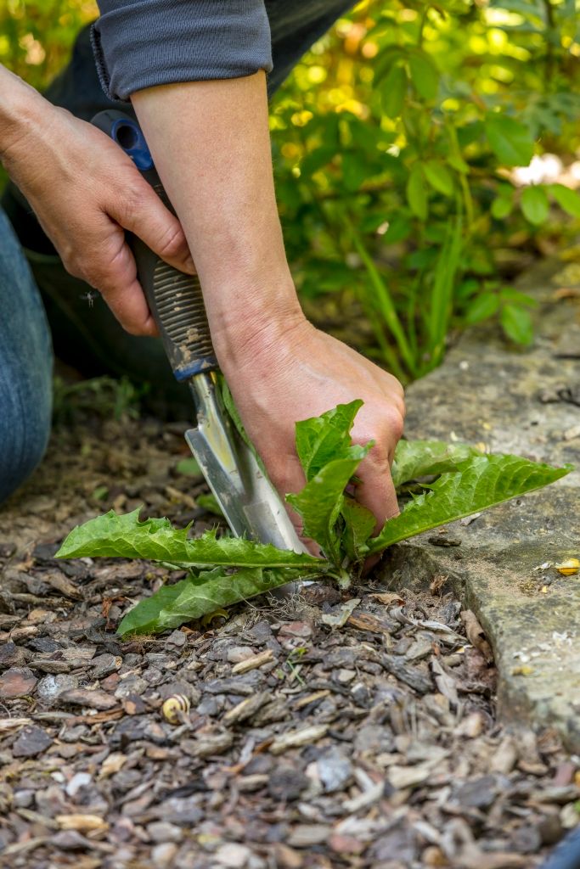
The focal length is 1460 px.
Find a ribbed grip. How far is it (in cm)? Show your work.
Location: (162, 277)
Edge pixels: (115, 112), (196, 372)
Size in pixels = sqrt((196 - 115)^2 + (372 - 112)^2) = 272 px
Physical size: about 15.1 cm
Distance from the camera = focal length * physical size / size in pixels = 1460 * 15.1 / 272 = 81.1 cm
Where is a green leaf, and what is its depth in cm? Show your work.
Location: (171, 544)
Edge pixels: (70, 534), (318, 563)
Size in pixels = sqrt((318 - 70)^2 + (563 - 534)^2) = 250 px
Physical size: about 12.7 cm
Distance from the camera = focal length * physical size / size in pixels = 1460 * 12.7 / 250 = 74.2 cm
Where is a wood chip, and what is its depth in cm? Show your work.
Location: (298, 737)
Edge pixels: (269, 748), (328, 727)
Size in pixels = sqrt((328 - 269)^2 + (748 - 727)^2) = 63 px
Physical size: about 2.8 cm
Distance from the camera = focal length * physical size / size in pixels = 1460 * 2.8 / 63 = 64.9 cm
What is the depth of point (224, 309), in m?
0.753
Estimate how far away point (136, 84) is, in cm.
73.9
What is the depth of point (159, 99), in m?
0.739
